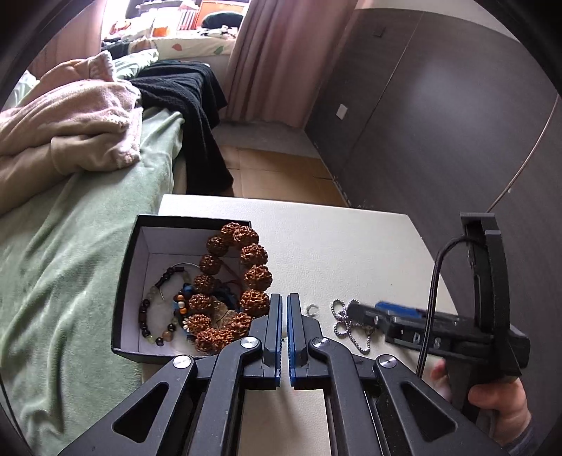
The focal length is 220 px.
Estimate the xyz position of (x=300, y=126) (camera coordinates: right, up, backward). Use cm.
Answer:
(13.6, 91.7, -151.4)

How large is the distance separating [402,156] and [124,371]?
3.304 feet

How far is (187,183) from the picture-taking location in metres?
0.683

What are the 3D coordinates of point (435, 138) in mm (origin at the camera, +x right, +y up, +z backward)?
(561, 388, -578)

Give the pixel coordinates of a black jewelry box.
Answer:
(128, 253)

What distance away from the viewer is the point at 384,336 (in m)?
0.219

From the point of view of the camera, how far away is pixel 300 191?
1074mm

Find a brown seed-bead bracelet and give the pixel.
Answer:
(242, 277)

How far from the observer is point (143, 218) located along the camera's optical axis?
6.12 inches

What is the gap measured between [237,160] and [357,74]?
0.880m

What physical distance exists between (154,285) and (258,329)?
13.8 centimetres

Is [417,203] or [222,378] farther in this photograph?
[417,203]

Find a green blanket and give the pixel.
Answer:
(70, 246)

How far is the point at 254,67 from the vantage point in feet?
3.392

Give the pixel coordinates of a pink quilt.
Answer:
(70, 116)

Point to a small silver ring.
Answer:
(311, 309)

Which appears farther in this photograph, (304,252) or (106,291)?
(304,252)

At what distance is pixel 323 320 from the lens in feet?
0.701

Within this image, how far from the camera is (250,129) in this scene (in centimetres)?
136.0

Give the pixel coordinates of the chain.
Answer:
(348, 326)

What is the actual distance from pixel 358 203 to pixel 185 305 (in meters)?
1.035

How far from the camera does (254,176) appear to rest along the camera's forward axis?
3.460ft

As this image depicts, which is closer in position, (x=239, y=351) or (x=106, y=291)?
(x=239, y=351)
